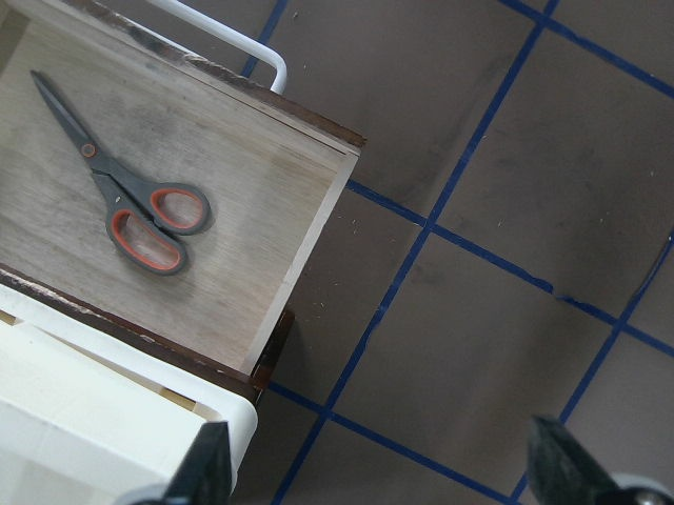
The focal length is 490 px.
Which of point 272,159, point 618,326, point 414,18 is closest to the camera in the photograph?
point 272,159

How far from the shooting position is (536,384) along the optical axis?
542 mm

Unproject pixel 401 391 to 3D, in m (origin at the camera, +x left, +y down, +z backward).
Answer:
(-0.071, 0.153, -0.544)

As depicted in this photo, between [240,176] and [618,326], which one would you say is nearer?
[240,176]

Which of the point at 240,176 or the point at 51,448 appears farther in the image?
the point at 240,176

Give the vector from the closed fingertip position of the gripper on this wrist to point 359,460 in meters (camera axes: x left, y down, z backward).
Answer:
(-0.012, 0.176, -0.393)

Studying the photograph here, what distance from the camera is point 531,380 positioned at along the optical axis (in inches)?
21.30

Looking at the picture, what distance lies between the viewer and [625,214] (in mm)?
518

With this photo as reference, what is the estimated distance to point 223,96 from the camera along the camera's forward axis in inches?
14.22

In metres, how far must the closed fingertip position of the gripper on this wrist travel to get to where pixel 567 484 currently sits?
0.060

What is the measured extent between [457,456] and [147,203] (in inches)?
16.75

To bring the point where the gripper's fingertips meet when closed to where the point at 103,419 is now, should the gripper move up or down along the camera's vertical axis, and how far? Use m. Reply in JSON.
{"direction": "down", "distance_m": 0.030}

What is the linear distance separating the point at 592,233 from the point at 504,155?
0.126m

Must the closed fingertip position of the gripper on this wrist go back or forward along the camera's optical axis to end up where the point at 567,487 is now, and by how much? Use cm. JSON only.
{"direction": "back", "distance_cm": 4.1}

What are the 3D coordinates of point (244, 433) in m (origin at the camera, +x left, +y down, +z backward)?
(0.058, 0.111, -0.301)

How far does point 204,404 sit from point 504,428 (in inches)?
15.06

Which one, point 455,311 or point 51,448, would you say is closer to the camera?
point 51,448

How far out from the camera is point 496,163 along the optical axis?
20.20 inches

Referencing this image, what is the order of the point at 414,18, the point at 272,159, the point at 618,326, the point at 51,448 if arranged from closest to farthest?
the point at 51,448
the point at 272,159
the point at 414,18
the point at 618,326

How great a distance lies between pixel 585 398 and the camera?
1.782 feet

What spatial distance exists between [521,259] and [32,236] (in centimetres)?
46.5

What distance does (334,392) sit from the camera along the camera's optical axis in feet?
1.788

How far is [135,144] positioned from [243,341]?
185 mm

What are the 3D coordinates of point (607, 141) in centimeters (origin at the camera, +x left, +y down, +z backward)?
(-28.1, -11.8, -50.9)

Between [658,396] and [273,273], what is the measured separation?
0.456 m

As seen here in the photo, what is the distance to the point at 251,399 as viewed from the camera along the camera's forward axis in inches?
12.77

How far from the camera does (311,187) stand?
0.400 m
